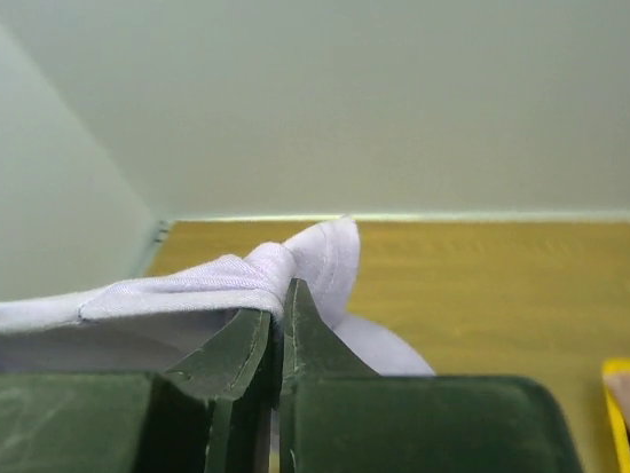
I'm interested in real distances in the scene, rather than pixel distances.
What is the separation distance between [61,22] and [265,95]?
1.136ft

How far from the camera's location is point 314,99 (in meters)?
0.712

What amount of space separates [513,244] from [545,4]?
1.280ft

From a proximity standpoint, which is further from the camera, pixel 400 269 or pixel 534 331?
pixel 400 269

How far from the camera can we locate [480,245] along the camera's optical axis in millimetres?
805

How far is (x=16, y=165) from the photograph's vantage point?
0.762 m

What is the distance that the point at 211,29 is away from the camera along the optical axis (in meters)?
0.654

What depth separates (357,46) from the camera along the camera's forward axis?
0.626 metres

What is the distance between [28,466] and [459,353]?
2.360 feet

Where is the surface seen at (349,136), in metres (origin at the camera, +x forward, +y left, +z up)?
(0.758, -0.058, 0.166)

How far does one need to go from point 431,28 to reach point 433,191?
0.304m

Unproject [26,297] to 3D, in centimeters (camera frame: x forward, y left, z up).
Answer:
(78.1, 51.2, -10.8)

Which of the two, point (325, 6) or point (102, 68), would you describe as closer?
point (325, 6)

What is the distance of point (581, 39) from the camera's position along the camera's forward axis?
55.7cm

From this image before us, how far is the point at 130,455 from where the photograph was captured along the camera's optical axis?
0.099ft

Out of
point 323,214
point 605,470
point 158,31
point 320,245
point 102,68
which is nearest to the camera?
point 320,245

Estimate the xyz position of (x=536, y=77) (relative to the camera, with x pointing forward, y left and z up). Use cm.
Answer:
(60.6, -29.5, 21.2)

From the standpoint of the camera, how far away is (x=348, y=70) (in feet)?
2.167

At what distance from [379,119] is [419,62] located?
0.116m

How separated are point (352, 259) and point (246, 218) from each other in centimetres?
84.1

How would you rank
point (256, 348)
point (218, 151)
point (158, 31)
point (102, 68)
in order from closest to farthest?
point (256, 348)
point (158, 31)
point (102, 68)
point (218, 151)

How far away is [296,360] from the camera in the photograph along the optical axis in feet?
0.269
